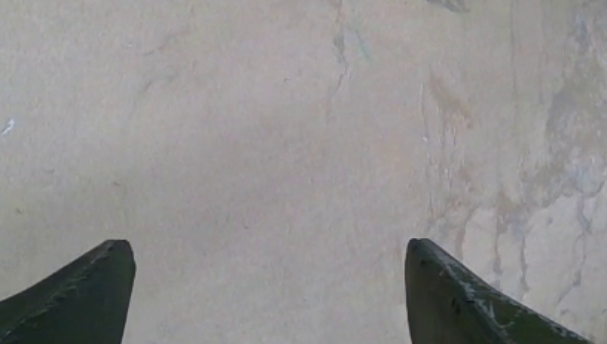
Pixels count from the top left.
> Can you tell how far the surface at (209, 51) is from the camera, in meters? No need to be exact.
0.27 m
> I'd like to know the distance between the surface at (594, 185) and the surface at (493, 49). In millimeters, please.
105 mm
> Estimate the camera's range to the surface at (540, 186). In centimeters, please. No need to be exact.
36 cm
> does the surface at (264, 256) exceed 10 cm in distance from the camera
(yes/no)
yes
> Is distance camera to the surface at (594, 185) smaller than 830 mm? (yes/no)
yes
